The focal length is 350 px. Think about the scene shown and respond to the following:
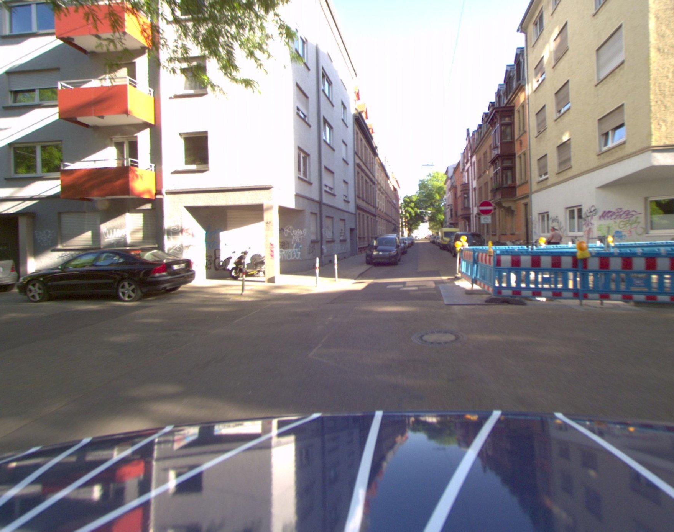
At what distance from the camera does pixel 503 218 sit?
2821cm

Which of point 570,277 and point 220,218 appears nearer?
point 570,277

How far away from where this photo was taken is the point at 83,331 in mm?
8077

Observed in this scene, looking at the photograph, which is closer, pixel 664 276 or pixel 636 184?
pixel 664 276

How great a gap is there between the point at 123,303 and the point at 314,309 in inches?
209

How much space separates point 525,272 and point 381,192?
40.9 meters

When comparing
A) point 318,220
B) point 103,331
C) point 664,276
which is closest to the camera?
point 664,276

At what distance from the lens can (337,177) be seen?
71.2ft

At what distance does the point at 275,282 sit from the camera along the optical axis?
12792 millimetres

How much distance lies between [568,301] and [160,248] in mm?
13657

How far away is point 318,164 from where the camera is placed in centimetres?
1763

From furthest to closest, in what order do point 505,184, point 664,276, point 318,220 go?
point 505,184 → point 318,220 → point 664,276

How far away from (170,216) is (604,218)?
16.4 meters

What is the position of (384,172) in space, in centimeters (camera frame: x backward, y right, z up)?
(-4861, 699, 1339)

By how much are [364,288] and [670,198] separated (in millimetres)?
10832

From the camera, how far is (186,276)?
1083 centimetres

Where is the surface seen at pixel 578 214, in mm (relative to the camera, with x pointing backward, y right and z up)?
(-14267, 10860, 2291)

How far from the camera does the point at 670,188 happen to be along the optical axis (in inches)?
407

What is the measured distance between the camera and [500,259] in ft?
34.4

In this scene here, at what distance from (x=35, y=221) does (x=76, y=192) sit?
3407 mm

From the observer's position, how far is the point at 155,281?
32.9 feet

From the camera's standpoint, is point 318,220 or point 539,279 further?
point 318,220

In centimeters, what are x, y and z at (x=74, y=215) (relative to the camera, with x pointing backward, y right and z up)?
(-1456, -987, 200)
